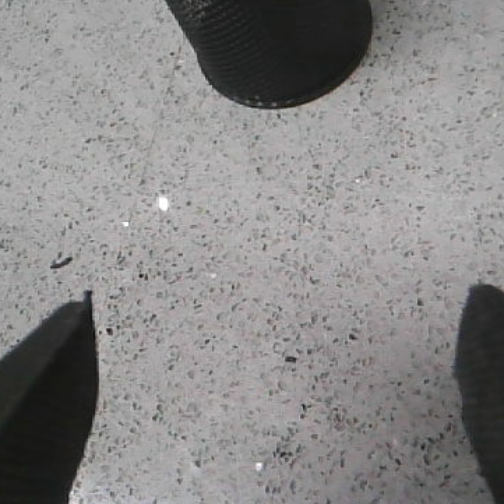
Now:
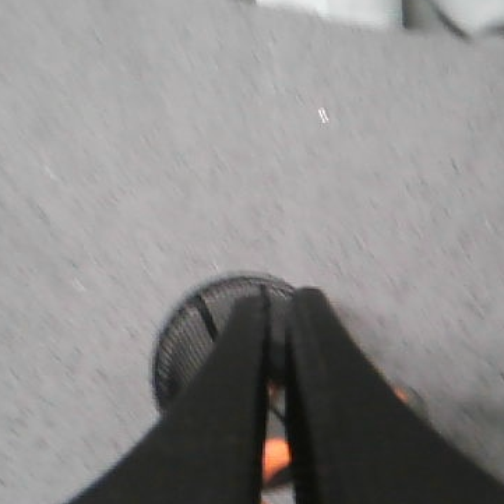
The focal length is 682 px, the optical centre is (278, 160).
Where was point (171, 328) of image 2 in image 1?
out of view
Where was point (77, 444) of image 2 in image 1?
[64, 100]
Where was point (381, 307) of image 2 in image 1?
out of view
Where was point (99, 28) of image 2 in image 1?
out of view
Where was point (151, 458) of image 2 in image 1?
on the gripper
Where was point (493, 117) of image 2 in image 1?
out of view
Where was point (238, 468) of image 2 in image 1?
on the gripper
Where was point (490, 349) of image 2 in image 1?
out of view
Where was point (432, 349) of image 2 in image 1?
out of view
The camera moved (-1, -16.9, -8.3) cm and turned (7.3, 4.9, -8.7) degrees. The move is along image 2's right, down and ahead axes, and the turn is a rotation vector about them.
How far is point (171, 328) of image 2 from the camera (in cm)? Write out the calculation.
In image 1: out of view, so can't triangulate
Estimated depth ≈ 33.9 cm
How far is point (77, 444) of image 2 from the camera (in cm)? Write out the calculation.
In image 1: (64, 100)
Lens distortion: small
With the camera's turn undone = (64, 100) rotated by (-7.3, -4.9, 8.7) degrees = (5, 149)
Parallax in y = 149 - 444 = -295 px
Pixels from centre = 149 - 160 = -11 px
Depth = (focal length · move down - pixels from centre · move ahead) / parallax = (682 · (-16.9) - (-11) · (-8.3)) / (-295) = (-11525.8 - 91.3) / (-295) = -11617.1 / (-295) = 39.4 cm
